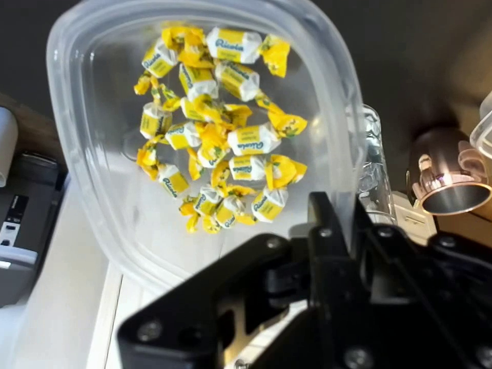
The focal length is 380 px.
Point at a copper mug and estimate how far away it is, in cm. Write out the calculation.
Location: (451, 173)
Edge pixels: (433, 128), (460, 213)
Size in the image = sqrt((460 - 433)**2 + (213 - 128)**2) = 89 px
Real size ~ 12.0 cm
Depth = focal length * real size / size in the image = 380 * 12.0 / 89 = 51.2 cm
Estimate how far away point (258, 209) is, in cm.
20.5
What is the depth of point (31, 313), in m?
1.826
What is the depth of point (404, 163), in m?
0.589
